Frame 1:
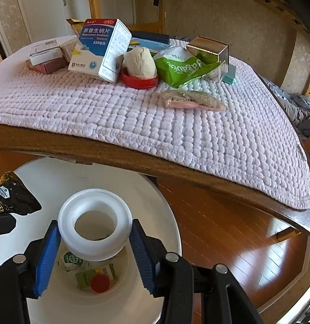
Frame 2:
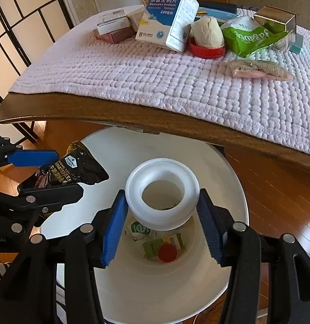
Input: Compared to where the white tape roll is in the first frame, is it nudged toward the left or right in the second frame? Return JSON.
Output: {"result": "right"}
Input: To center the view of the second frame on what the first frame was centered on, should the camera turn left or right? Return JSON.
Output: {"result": "right"}
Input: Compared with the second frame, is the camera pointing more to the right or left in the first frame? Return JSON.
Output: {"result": "right"}
